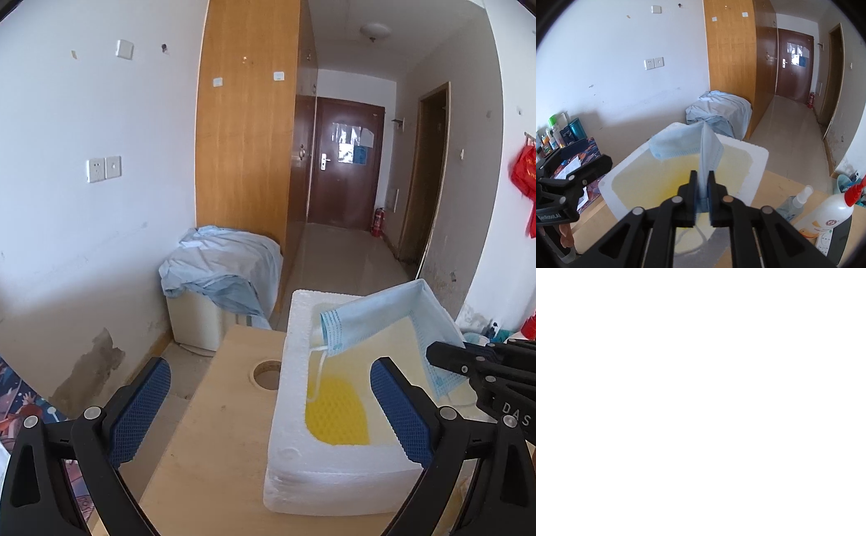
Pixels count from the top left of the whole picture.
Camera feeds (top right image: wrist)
Estimate how far from the lens point (643, 178) is. A rough figure will do.
Answer: 15 centimetres
The mask at pixel (676, 147): more than 33 centimetres from the lens or not? True or false?
Answer: false
Depth to point (649, 149), please. A rough figure will do.
Answer: 18 centimetres
Estimate the true distance between the foam box at pixel (756, 170) and the mask at pixel (676, 147). A rough figure will do.
Answer: 10 centimetres
